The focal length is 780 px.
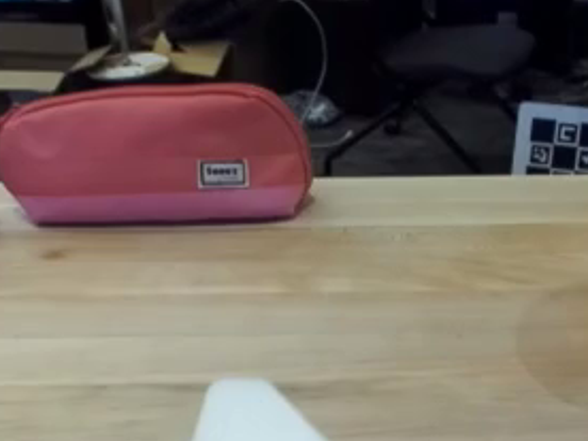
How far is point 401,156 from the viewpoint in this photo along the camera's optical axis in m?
2.933

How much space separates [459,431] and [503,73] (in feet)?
6.963

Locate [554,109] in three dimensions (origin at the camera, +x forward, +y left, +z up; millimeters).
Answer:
(1614, -556, 238)

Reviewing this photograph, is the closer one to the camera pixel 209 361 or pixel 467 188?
pixel 209 361

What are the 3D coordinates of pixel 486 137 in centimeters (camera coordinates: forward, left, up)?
(301.3, -76.0, 32.9)

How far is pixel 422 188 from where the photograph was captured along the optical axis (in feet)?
2.143

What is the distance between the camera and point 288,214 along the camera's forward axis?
2.058 feet

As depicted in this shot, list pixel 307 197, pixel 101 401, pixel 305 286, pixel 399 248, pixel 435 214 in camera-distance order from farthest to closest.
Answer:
pixel 307 197, pixel 435 214, pixel 399 248, pixel 305 286, pixel 101 401

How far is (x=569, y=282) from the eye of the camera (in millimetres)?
512

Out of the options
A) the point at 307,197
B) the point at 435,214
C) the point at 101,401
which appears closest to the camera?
the point at 101,401

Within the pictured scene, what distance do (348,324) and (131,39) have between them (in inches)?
124.52

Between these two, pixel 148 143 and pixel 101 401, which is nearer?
pixel 101 401

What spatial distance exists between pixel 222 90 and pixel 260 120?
0.118ft

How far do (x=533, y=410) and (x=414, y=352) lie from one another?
8.3cm

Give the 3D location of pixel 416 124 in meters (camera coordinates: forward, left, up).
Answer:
(3.204, -0.510, 0.396)

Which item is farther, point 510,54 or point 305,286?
point 510,54

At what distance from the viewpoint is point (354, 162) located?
2.909 meters

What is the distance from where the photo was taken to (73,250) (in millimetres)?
606

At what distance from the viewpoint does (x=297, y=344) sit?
481mm

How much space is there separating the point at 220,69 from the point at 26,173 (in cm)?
264.8

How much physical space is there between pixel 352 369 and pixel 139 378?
0.125m

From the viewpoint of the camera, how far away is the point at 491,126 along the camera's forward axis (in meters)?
3.098

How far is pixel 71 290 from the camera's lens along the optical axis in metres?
0.555
